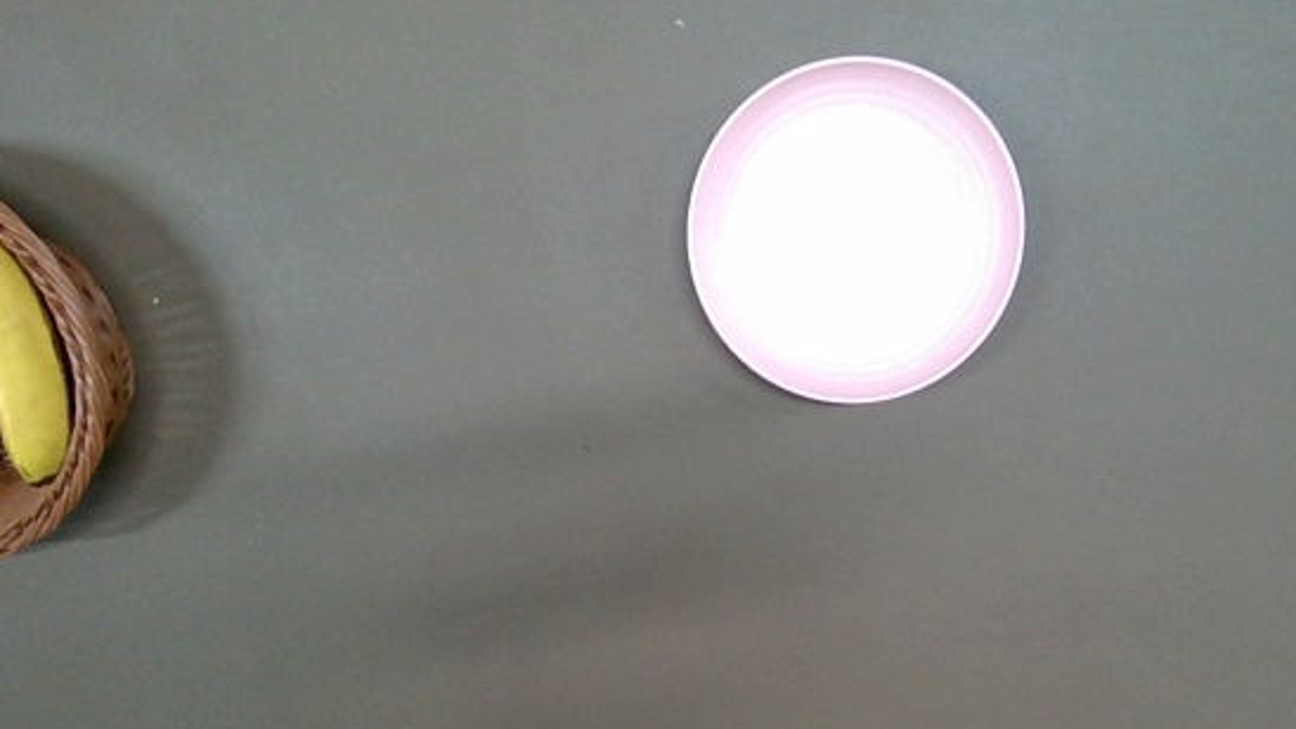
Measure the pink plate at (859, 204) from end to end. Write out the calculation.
Real span ≈ 19.7 cm
Opposite edges: (856, 57), (856, 401)
Apparent span = 401 - 57 = 344 px
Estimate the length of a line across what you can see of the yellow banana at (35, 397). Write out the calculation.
Real span ≈ 11.7 cm
Opposite edges: (35, 292), (35, 484)
Apparent span = 484 - 292 = 192 px
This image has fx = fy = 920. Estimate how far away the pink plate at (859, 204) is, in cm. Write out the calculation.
Distance = focal length × real span / apparent span = 920 × 19.7 / 344 = 52.7 cm
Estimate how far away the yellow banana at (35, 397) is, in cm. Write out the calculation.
Distance = focal length × real span / apparent span = 920 × 11.7 / 192 = 56.1 cm
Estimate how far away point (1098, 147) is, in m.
0.540
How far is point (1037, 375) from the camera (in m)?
0.574
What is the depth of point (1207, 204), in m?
0.545
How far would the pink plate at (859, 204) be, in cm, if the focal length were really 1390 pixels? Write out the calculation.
Distance = focal length × real span / apparent span = 1390 × 19.7 / 344 = 79.6 cm
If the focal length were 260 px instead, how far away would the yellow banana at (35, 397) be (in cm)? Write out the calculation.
Distance = focal length × real span / apparent span = 260 × 11.7 / 192 = 15.8 cm
